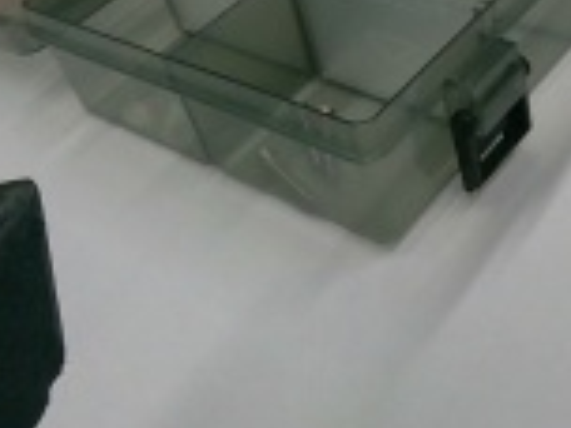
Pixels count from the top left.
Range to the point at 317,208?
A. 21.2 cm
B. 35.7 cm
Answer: A.
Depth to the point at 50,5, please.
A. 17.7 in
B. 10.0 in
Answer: B.
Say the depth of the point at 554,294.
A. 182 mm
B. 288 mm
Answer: A.
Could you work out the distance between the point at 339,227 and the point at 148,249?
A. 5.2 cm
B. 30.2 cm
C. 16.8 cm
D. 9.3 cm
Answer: A.
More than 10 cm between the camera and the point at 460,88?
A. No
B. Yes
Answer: B.
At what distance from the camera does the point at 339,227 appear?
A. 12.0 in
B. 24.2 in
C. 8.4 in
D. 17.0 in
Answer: C.
